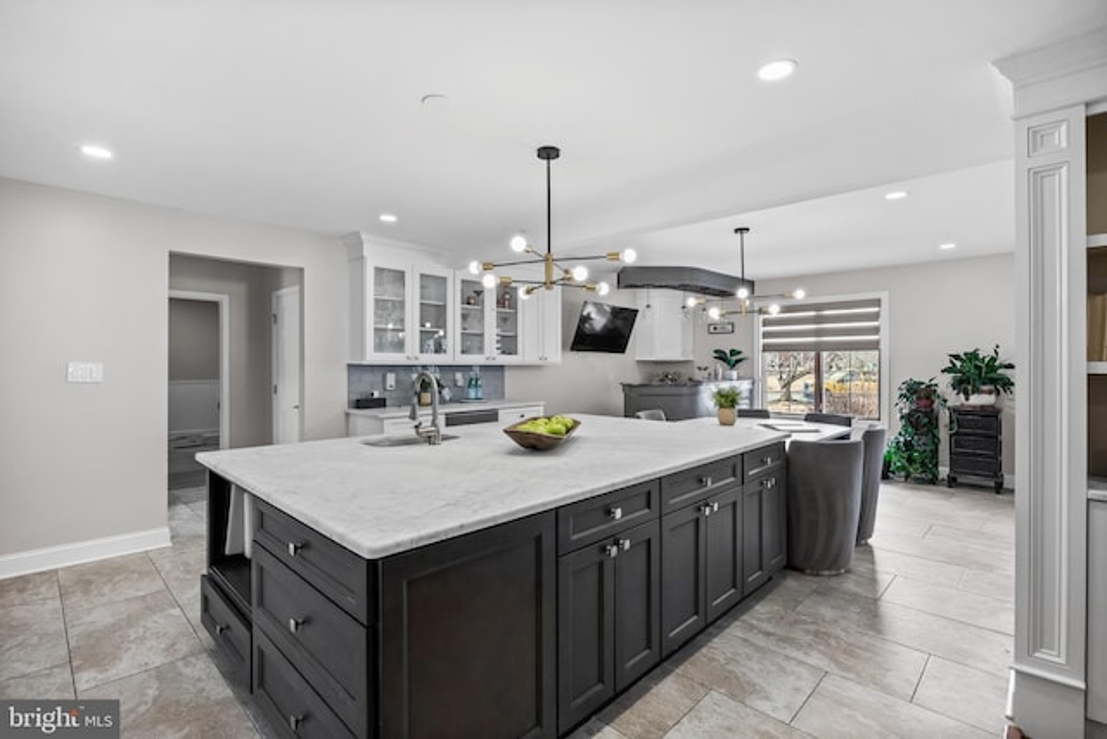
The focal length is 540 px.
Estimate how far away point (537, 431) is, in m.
2.398
